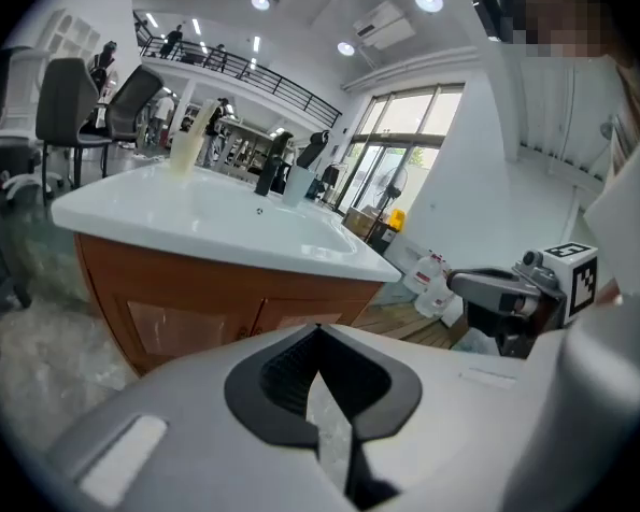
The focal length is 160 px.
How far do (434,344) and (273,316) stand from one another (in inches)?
72.56

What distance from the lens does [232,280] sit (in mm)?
203

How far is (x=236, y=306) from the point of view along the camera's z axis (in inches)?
9.14

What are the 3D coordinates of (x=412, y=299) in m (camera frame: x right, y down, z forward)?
(1.099, 0.526, 1.749)

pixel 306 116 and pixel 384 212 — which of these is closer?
pixel 384 212

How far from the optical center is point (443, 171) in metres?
2.14

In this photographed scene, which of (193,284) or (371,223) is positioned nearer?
(193,284)

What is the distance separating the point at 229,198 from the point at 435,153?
3888mm

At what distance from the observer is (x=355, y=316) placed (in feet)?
1.38

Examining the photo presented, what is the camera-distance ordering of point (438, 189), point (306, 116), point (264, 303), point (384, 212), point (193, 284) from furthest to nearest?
point (306, 116) > point (384, 212) > point (438, 189) > point (264, 303) > point (193, 284)

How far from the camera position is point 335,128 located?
496.4 cm

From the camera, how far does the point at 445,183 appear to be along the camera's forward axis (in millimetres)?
2120

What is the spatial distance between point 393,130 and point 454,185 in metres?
2.55

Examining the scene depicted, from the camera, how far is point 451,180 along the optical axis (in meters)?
2.04

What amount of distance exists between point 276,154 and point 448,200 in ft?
9.24

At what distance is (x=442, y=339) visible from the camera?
1.52 metres

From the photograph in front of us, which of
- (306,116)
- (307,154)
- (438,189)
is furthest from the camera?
(306,116)

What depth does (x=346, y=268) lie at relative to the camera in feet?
0.86

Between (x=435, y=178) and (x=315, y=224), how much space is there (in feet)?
9.71

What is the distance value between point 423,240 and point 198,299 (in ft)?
9.54

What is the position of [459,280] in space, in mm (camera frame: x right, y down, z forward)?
(150, 27, 142)

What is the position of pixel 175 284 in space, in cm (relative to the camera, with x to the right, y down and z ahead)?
(-19.0, 4.0, 16.9)

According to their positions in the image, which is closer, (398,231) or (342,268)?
(342,268)
